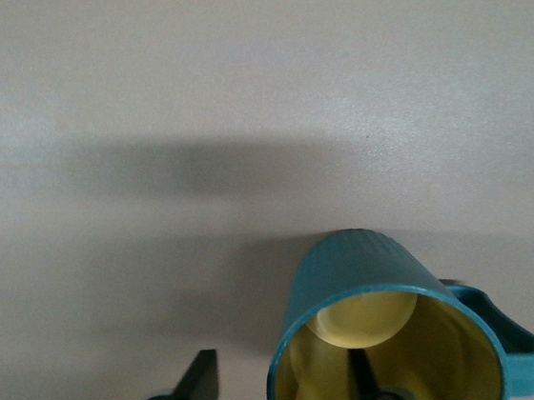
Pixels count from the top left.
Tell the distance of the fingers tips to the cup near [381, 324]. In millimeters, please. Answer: 74 millimetres
